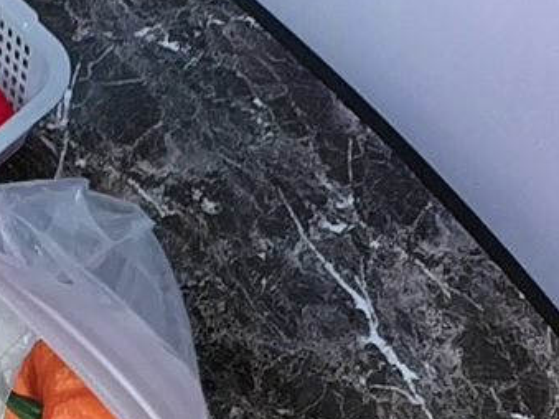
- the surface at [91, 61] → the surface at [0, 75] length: 9 cm
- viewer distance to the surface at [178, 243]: 43 cm
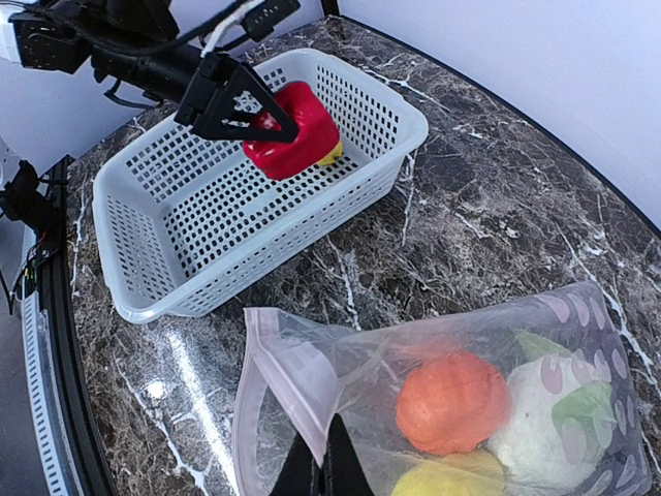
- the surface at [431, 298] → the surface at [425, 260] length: 4 cm
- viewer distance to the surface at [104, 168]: 40 cm
